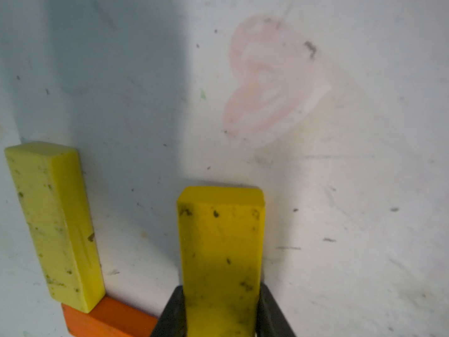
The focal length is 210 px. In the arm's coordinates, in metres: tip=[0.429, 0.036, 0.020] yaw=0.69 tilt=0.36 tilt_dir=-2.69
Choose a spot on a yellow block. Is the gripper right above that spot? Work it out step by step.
Yellow block: at (45, 168)
Where the gripper would land: (217, 293)
Error right in the picture ~ -0.074 m
Error up in the picture ~ 0.050 m
Picture right, in the arm's axes = (cos(yaw), sin(yaw)) = (cos(0.69), sin(0.69)) = (0.771, 0.637)
Picture up, in the arm's axes = (-sin(yaw), cos(yaw)) = (-0.637, 0.771)
Move = error right * picture right + error up * picture up = -0.074 * (0.771, 0.637) + 0.050 * (-0.637, 0.771) = (-0.089, -0.009) m
Target = tip + move = (0.429, 0.036) + (-0.089, -0.009) = (0.340, 0.027) m
Distance to move = sqrt((-0.089)**2 + (-0.009)**2) = 0.089 m
Lined up (within 0.02 m)? 0.089 >= 0.02, so no
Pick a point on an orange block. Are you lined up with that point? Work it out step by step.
Orange block: at (116, 328)
Where the gripper would land: (217, 293)
Error right in the picture ~ -0.056 m
Error up in the picture ~ -0.036 m
Picture right, in the arm's axes = (cos(yaw), sin(yaw)) = (cos(0.69), sin(0.69)) = (0.771, 0.637)
Picture up, in the arm's axes = (-sin(yaw), cos(yaw)) = (-0.637, 0.771)
Move = error right * picture right + error up * picture up = -0.056 * (0.771, 0.637) + (-0.036) * (-0.637, 0.771) = (-0.020, -0.063) m
Target = tip + move = (0.429, 0.036) + (-0.020, -0.063) = (0.409, -0.027) m
Distance to move = sqrt((-0.020)**2 + (-0.063)**2) = 0.066 m
Lined up (within 0.02 m)? 0.066 >= 0.02, so no
